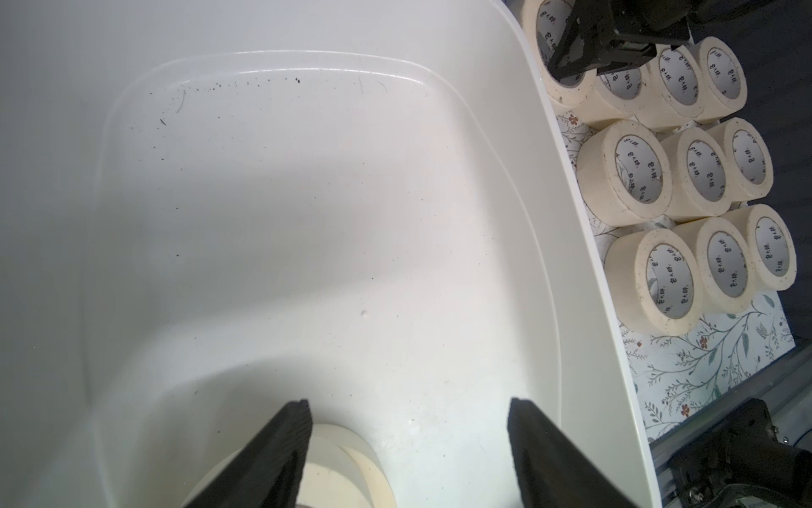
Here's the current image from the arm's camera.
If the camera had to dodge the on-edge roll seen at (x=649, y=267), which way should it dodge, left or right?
left
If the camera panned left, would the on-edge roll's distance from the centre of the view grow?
yes
